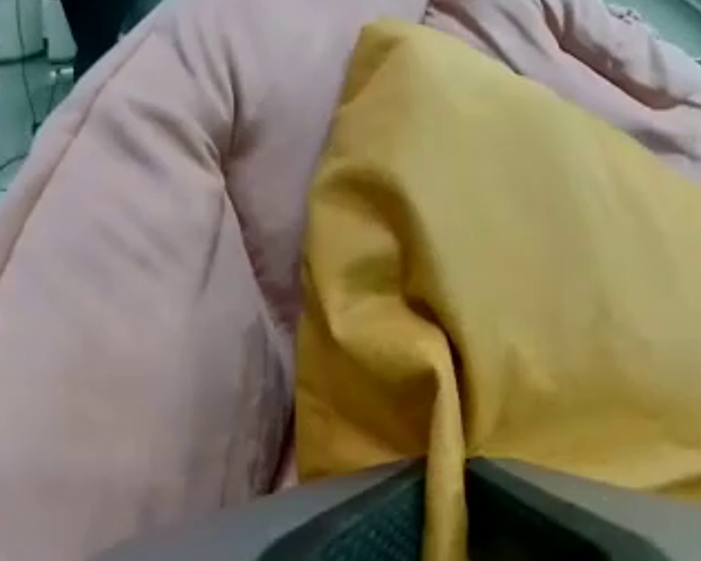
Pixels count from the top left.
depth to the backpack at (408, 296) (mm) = can't see any backpack
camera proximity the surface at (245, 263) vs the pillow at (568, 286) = pillow at (568, 286)
